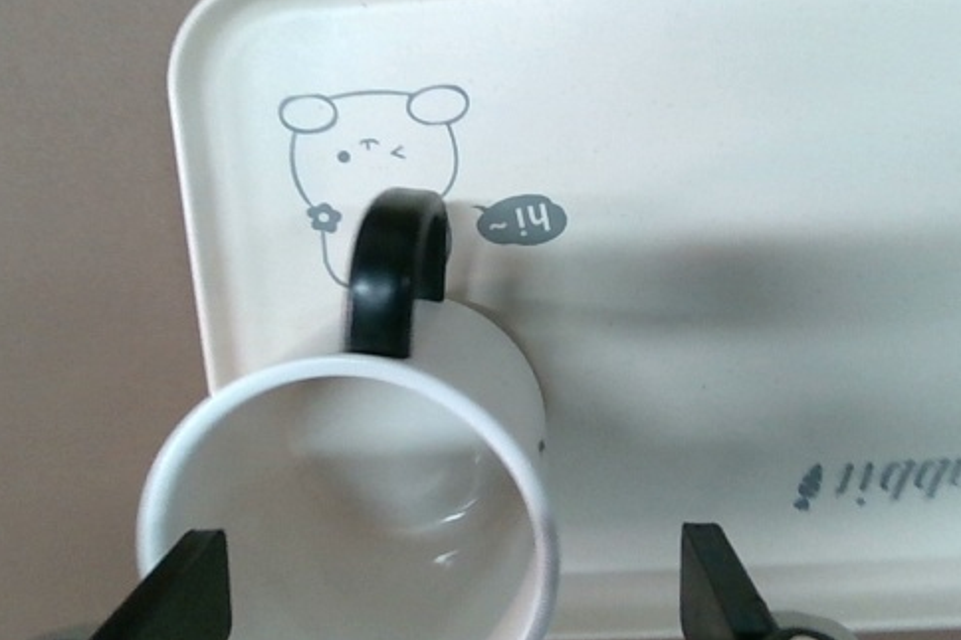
For the part of the tray at pixel column 785, row 191 to be deleted by the crop, which half of the frame should be trimmed off, left or right?
=> right
If an object at the centre and the tray at pixel column 785, row 191 were listed from left to right, would the tray at pixel column 785, row 191 be listed after or before the centre object?
=> after
